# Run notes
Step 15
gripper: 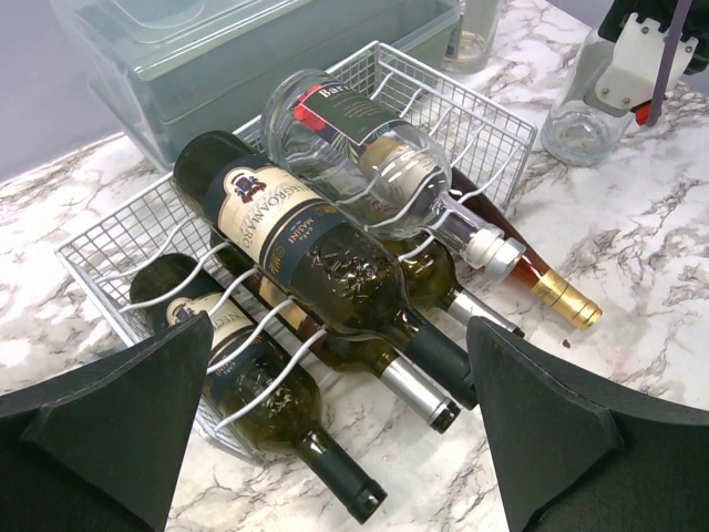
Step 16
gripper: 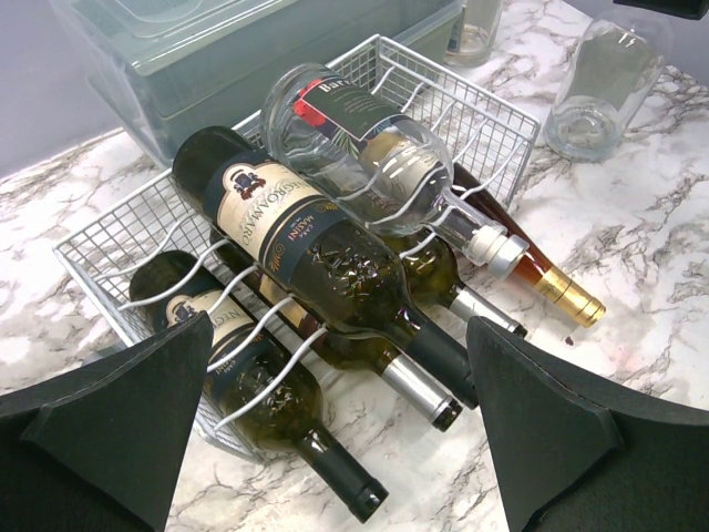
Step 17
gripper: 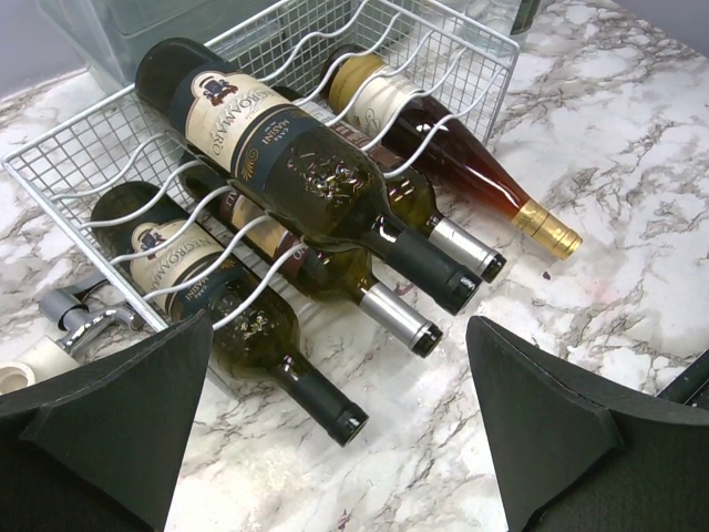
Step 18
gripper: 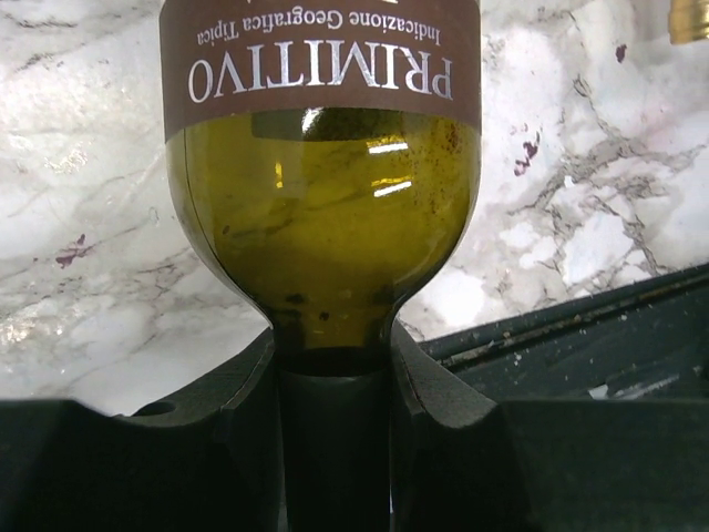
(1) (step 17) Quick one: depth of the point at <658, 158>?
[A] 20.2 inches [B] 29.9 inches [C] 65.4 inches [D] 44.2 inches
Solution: A
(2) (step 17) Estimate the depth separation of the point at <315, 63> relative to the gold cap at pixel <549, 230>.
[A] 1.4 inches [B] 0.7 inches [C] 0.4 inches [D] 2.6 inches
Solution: D
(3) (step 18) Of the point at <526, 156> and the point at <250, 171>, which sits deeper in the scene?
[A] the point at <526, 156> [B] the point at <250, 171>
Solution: A
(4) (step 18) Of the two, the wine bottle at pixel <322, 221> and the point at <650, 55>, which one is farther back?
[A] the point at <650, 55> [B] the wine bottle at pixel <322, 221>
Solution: A
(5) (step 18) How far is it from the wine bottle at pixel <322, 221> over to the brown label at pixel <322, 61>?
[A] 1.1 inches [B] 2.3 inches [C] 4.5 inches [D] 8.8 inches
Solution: A
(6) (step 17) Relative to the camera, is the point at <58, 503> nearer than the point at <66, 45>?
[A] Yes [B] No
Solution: A
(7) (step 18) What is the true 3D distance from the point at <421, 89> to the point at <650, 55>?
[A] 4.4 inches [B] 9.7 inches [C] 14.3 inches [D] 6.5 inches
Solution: B
